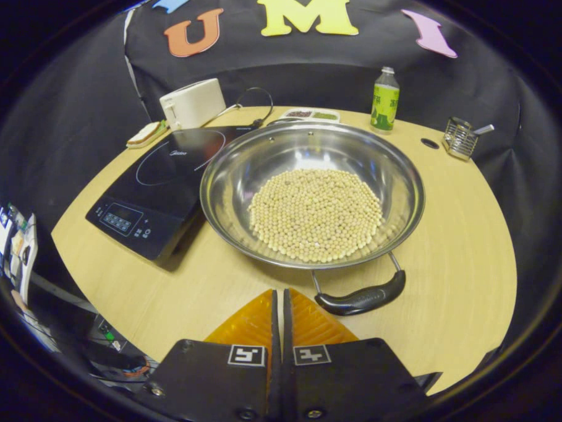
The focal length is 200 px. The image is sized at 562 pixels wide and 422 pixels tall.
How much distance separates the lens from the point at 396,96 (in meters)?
0.339

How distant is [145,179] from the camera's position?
304mm

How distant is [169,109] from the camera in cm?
45.5

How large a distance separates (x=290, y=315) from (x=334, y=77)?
2.557ft

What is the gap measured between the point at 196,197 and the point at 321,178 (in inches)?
7.68

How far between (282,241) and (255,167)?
145 mm

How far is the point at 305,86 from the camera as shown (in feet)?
1.987

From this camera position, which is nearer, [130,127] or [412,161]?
[412,161]

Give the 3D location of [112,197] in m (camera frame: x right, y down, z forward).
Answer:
(-0.328, -0.033, 0.282)

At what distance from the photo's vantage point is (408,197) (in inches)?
8.46

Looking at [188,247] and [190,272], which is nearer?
[190,272]

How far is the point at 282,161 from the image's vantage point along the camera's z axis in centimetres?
32.8

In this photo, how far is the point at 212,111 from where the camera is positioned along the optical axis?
575 mm

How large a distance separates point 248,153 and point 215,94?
47.3cm

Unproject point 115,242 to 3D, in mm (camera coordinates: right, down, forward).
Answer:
(-314, 65, 275)

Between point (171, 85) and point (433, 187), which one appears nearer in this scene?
point (433, 187)

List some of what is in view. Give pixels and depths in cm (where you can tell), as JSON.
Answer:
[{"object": "wire holder", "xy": [461, 136]}, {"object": "pot", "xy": [313, 192], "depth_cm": 29.3}, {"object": "small dish", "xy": [309, 115], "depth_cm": 50.4}, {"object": "cooktop", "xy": [153, 185], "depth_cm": 29.1}, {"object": "green bottle", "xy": [385, 99], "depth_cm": 35.4}]

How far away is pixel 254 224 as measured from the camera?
0.266 m
